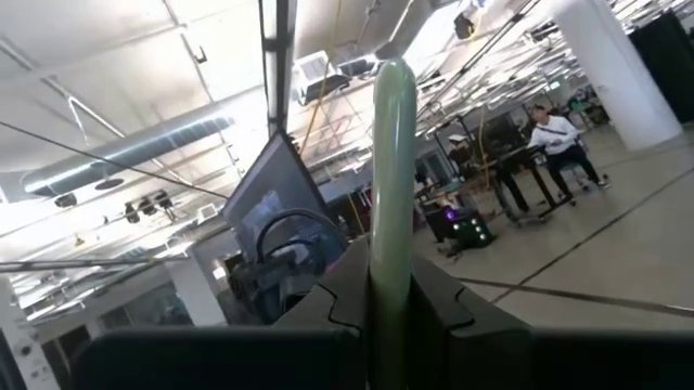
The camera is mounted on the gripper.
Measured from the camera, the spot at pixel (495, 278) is 3.51 meters away.
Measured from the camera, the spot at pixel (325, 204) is 0.89 meters away.
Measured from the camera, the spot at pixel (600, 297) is 2.39 meters away.
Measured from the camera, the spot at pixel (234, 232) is 1.36 meters away.
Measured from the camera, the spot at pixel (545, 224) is 4.33 meters away.
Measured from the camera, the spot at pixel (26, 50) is 2.29 meters away.
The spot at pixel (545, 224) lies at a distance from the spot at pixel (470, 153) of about 1.38 meters.
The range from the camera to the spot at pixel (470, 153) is 5.02 meters.
